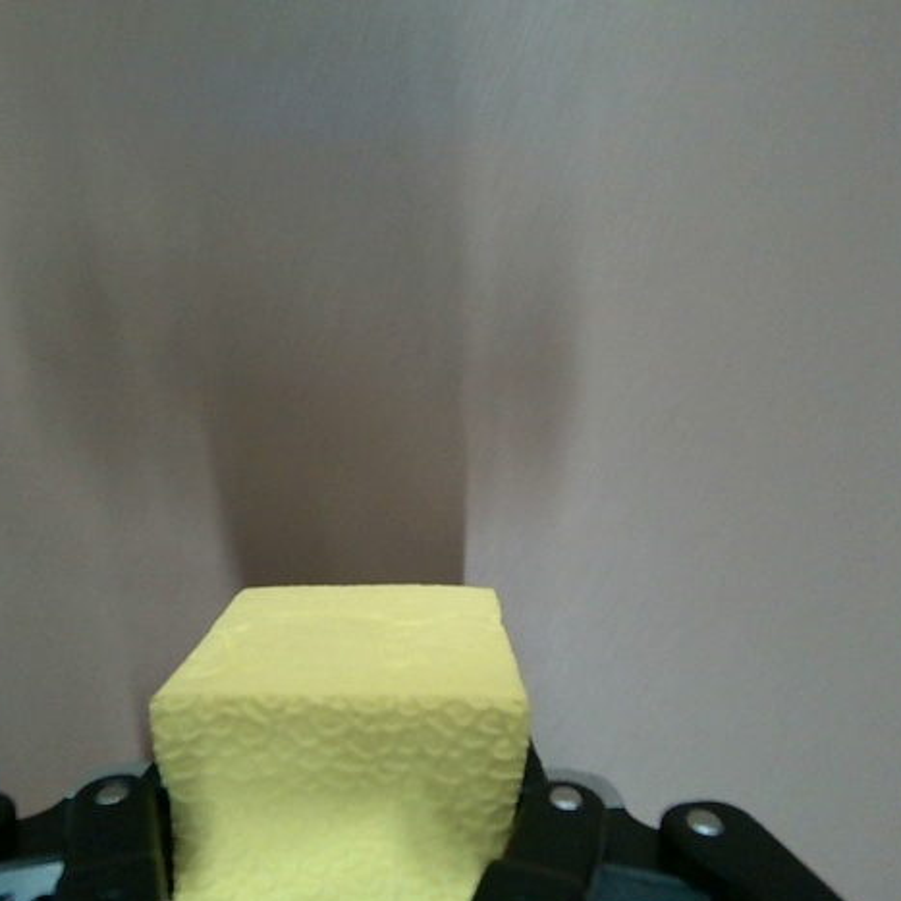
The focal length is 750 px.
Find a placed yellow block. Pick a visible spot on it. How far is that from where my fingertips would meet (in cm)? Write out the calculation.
Where the fingertips would meet: pixel (360, 754), depth ~ 16.4 cm
Placed yellow block: pixel (344, 724), depth ~ 11.5 cm
Ahead = object depth - fingertip depth = 11.5 - 16.4 = -4.9 cm
Right of the fingertips ~ 0.1 cm
Down from the fingertips ~ -2.3 cm
Straight-line distance = sqrt(ahead**2 + right**2 + down**2) = sqrt((-4.9)**2 + 0.1**2 + (-2.3)**2) = 5.4 cm
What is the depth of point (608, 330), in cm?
19.4
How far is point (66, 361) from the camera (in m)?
0.20
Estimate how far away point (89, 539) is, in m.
0.21
